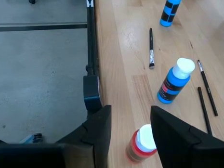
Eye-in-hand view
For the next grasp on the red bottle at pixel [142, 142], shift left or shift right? Right
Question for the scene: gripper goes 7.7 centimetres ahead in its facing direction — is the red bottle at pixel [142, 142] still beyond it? No
